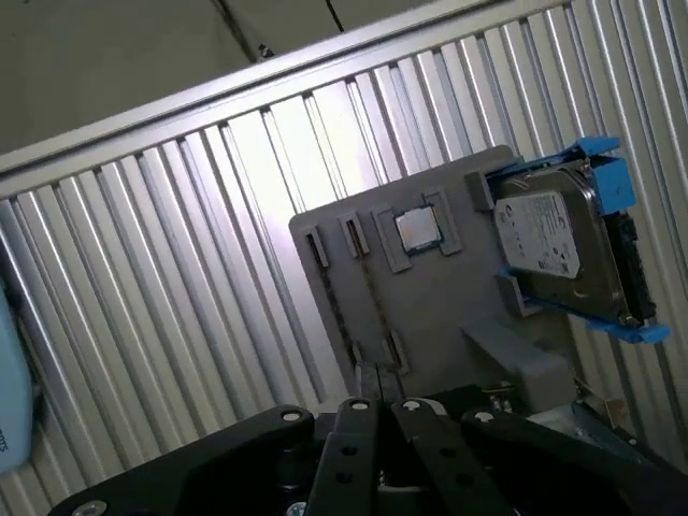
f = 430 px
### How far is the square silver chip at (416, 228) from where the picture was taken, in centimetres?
36.0 cm

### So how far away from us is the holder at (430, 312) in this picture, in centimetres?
37.9 cm

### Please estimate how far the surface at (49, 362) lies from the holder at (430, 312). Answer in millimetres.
353 mm

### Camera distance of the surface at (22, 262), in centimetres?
37.9 cm

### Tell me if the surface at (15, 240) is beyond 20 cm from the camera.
yes

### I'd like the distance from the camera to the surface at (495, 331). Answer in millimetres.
343 mm

